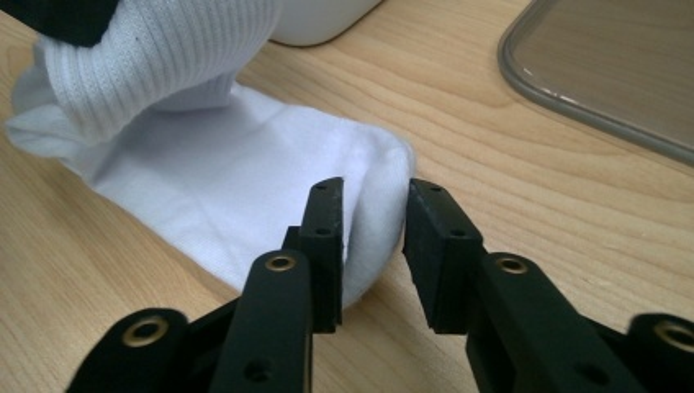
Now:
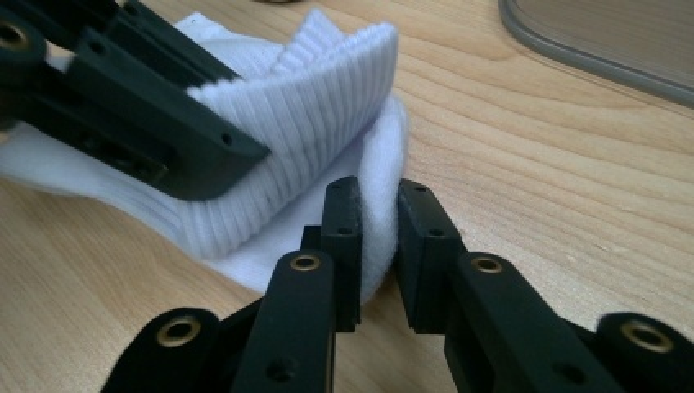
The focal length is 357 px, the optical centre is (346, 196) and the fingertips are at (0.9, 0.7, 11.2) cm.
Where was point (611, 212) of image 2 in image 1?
[596, 249]
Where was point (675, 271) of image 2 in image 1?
[652, 303]
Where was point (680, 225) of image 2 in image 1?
[656, 262]
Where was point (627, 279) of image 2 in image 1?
[610, 309]
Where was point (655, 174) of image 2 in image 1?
[635, 215]
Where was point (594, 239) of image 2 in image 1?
[582, 273]
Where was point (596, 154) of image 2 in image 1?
[583, 196]
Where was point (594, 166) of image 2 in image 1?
[582, 207]
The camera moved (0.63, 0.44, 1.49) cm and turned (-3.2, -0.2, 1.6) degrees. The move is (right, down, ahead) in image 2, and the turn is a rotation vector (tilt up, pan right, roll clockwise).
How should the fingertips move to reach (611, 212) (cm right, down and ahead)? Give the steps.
In image 1: (596, 249)
Lens distortion: small
With the camera's turn undone = (596, 249) rotated by (3.2, 0.2, -1.6) degrees = (597, 222)
Shift in x = 597 - 611 = -14 px
Pixels from centre = 597 - 346 = 251 px
Depth = (focal length * move right - pixels from centre * move ahead) / shift = (357 * 0.63 - 251 * 1.49) / (-14) = (224.91 - 373.99) / (-14) = -149.08 / (-14) = 10.6 cm
Right of the camera = (x - centre x) * depth / focal length = (611 - 346) * 10.6 / 357 = 7.9 cm
Down from the camera = (y - centre y) * depth / focal length = (212 - 196) * 10.6 / 357 = 0.5 cm
From the fingertips = (right, down, depth) - fingertips = (7.9, 0.5, 10.6) - (0.9, 0.7, 11.2) = (7.0, -0.2, -0.6) cm
Between the fingers? no
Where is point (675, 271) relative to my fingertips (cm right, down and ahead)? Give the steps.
In image 1: (652, 303)
Lens distortion: small
With the camera's turn undone = (652, 303) rotated by (3.2, 0.2, -1.6) degrees = (652, 273)
Shift in x = 652 - 675 = -23 px
Pixels from centre = 652 - 346 = 306 px
Depth = (focal length * move right - pixels from centre * move ahead) / shift = (357 * 0.63 - 306 * 1.49) / (-23) = (224.91 - 455.94) / (-23) = -231.03 / (-23) = 10.0 cm
Right of the camera = (x - centre x) * depth / focal length = (675 - 346) * 10.0 / 357 = 9.2 cm
Down from the camera = (y - centre y) * depth / focal length = (271 - 196) * 10.0 / 357 = 2.1 cm
From the fingertips = (right, down, depth) - fingertips = (9.2, 2.1, 10.0) - (0.9, 0.7, 11.2) = (8.3, 1.4, -1.2) cm
Between the fingers? no
